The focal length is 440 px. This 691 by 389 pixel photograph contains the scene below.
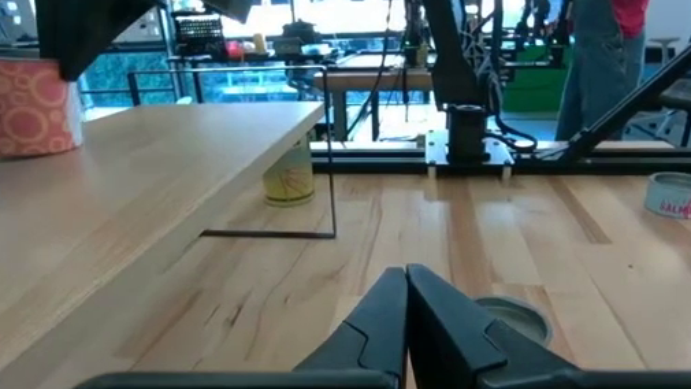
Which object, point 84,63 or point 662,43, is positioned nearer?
point 84,63

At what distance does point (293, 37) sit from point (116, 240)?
11.804ft

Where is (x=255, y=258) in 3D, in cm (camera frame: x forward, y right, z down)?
(45.2, -9.1, 6.5)

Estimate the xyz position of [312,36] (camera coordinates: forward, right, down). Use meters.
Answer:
(3.531, -0.255, -1.242)

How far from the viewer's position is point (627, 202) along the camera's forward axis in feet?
1.751

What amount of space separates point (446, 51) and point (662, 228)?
326mm

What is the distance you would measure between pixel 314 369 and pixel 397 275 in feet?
0.138

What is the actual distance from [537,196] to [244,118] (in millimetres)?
388

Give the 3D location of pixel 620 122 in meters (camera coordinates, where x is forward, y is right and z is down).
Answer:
(0.605, 0.385, -0.101)

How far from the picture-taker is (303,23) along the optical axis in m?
3.501

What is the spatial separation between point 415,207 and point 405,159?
14.5cm

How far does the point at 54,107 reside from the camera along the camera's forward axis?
0.274m

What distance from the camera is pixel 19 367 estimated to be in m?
0.108

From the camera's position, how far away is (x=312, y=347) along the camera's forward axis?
32.3cm

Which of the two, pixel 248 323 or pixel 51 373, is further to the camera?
pixel 248 323

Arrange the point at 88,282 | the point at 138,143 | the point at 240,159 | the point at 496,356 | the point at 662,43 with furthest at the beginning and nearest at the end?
the point at 662,43 > the point at 138,143 > the point at 240,159 > the point at 88,282 > the point at 496,356

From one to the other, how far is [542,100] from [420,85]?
6.929 ft

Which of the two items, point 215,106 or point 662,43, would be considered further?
point 662,43

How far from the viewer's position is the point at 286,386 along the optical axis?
35 mm

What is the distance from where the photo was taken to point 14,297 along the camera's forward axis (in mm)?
134

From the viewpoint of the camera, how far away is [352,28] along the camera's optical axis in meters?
3.526

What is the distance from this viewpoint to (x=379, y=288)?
0.091 m

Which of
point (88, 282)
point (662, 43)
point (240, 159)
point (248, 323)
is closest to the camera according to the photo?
point (88, 282)
